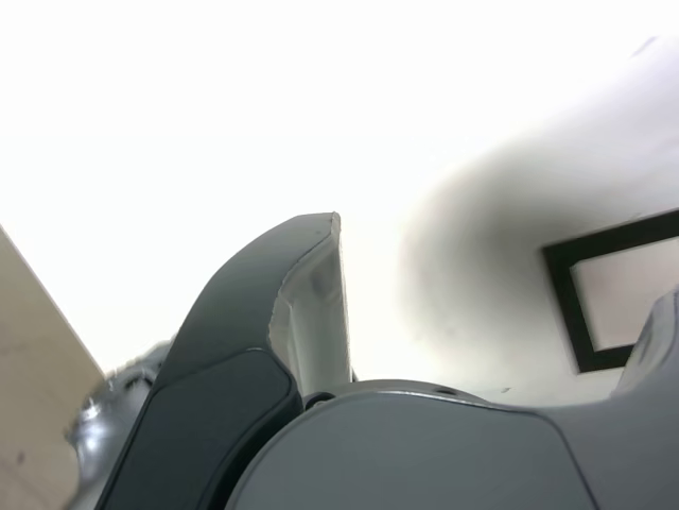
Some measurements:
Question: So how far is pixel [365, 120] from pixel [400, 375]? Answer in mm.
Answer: 208 mm

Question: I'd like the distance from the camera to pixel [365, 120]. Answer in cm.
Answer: 27.3 cm

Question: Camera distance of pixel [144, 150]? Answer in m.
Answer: 0.332 m

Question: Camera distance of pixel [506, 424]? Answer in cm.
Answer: 5.6 cm

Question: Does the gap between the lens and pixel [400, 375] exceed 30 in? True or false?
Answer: false

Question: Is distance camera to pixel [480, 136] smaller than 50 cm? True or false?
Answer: true

